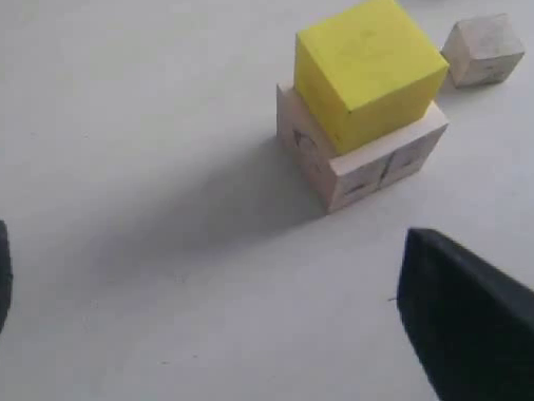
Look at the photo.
Suppose a robot drags the yellow cube seen at (370, 73) a little to the right. Relative to the image, is that away from the centre or toward the centre? Answer in JSON.
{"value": "away from the centre"}
Which sideways direction, left or right, would not bring the gripper nearer to the yellow cube seen at (370, 73) as the camera sees it? Answer in JSON.
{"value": "left"}
